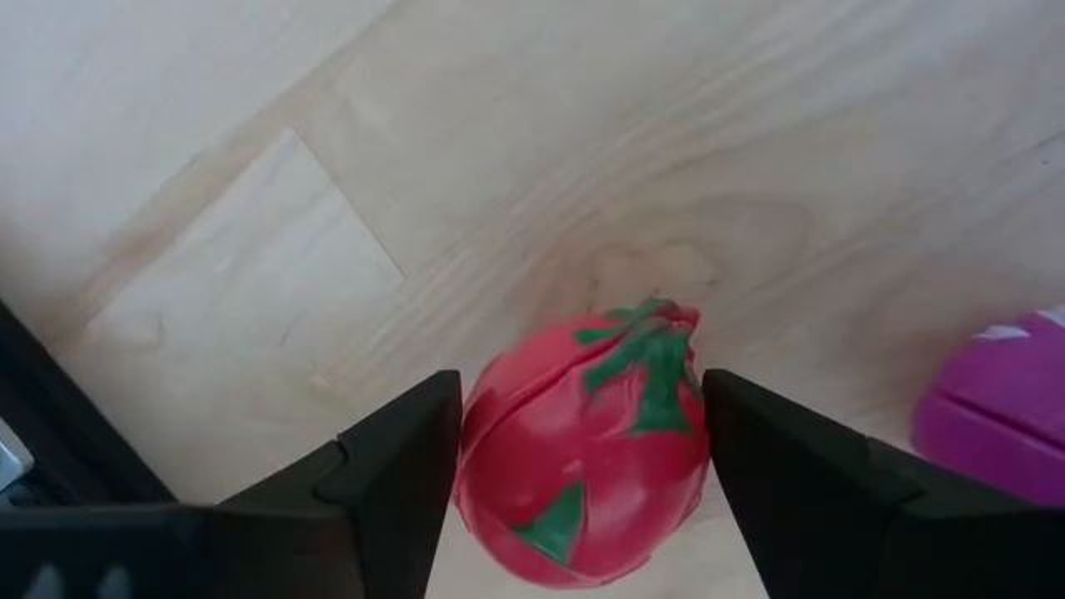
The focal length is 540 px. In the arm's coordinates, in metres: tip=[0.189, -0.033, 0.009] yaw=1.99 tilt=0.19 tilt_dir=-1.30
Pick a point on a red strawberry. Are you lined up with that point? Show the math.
Red strawberry: at (586, 440)
Going straight down, the gripper lands at: (586, 397)
Gap right in the picture ≈ 0.002 m
Gap up in the picture ≈ 0.004 m
Picture right, in the arm's axes = (cos(yaw), sin(yaw)) = (cos(1.99), sin(1.99)) = (-0.407, 0.913)
Picture up, in the arm's axes = (-sin(yaw), cos(yaw)) = (-0.913, -0.407)
Move = gap right × picture right + gap up × picture up = 0.002 × (-0.407, 0.913) + 0.004 × (-0.913, -0.407) = (-0.004, 0.000) m
New position = tip + move = (0.189, -0.033) + (-0.004, 0.000) = (0.185, -0.033) m
Distance to move = √((-0.004)² + 0.000²) = 0.004 m
Lined up (within 0.02 m)? 0.004 < 0.02, so yes
